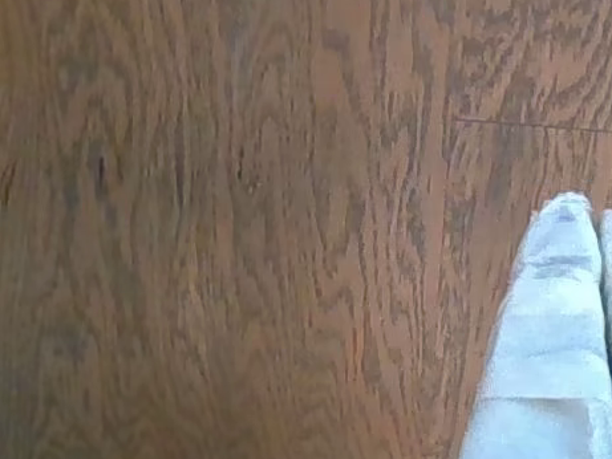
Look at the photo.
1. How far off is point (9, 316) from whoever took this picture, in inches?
Depth: 24.7 inches.
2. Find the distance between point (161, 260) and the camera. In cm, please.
Around 60.2 centimetres.
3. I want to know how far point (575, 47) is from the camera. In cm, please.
Somewhere near 53.2 centimetres.
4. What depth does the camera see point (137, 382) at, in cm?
Roughly 61.0 centimetres.
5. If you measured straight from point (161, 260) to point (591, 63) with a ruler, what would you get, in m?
I'd say 0.311 metres.
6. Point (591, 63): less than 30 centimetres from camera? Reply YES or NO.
NO
